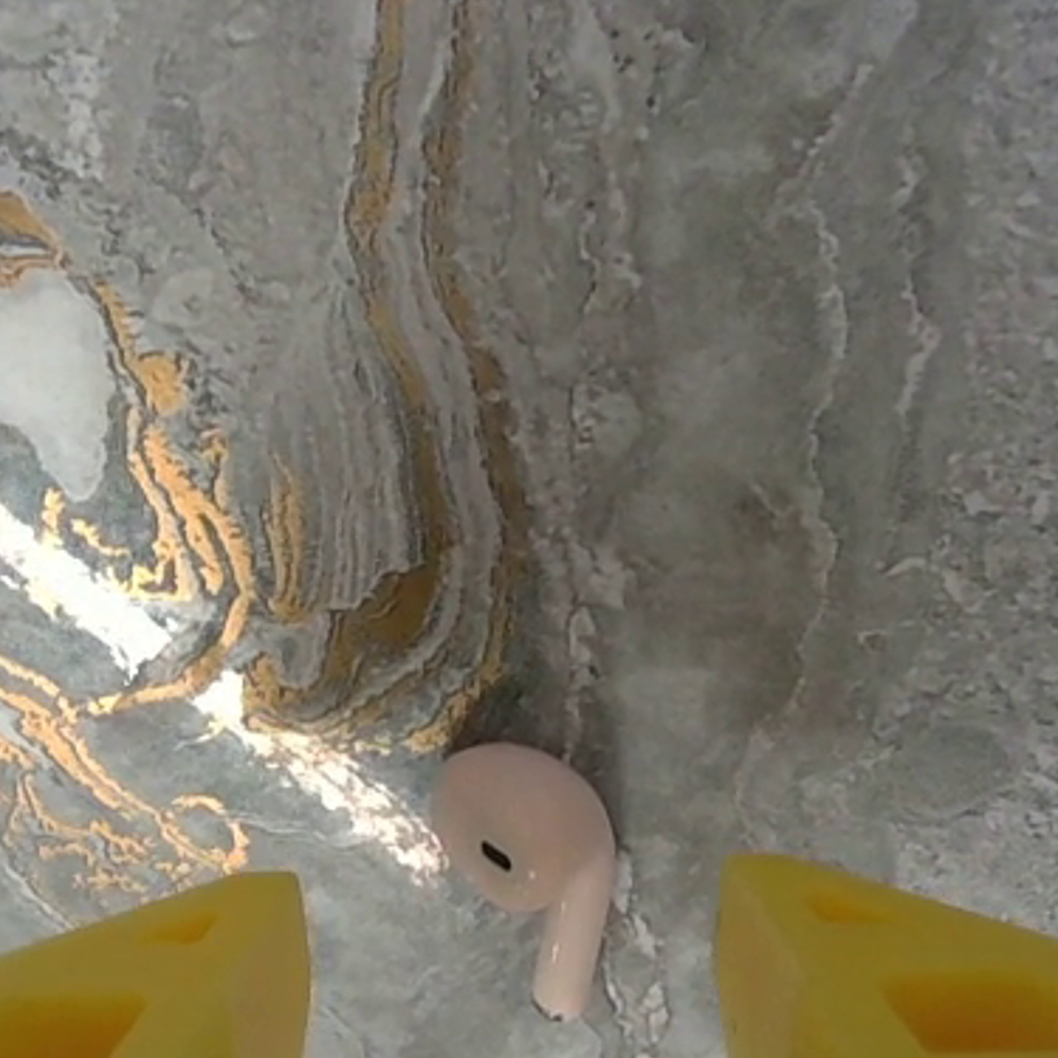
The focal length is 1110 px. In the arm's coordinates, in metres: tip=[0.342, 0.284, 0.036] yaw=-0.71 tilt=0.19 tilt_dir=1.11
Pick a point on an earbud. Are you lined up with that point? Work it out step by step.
Earbud: at (523, 825)
Spot straight below the gripper: (514, 825)
Error right in the picture ≈ 0.001 m
Error up in the picture ≈ 0.000 m
Picture right, in the arm's axes = (cos(yaw), sin(yaw)) = (cos(-0.71), sin(-0.71)) = (0.758, -0.652)
Picture up, in the arm's axes = (-sin(yaw), cos(yaw)) = (0.652, 0.758)
Move = error right × picture right + error up × picture up = 0.001 × (0.758, -0.652) + 0.000 × (0.652, 0.758) = (0.001, -0.001) m
Target = tip + move = (0.342, 0.284) + (0.001, -0.001) = (0.343, 0.283) m
Distance to move = √(0.001² + (-0.001)²) = 0.001 m
Lined up (within 0.02 m)? 0.001 < 0.02, so yes
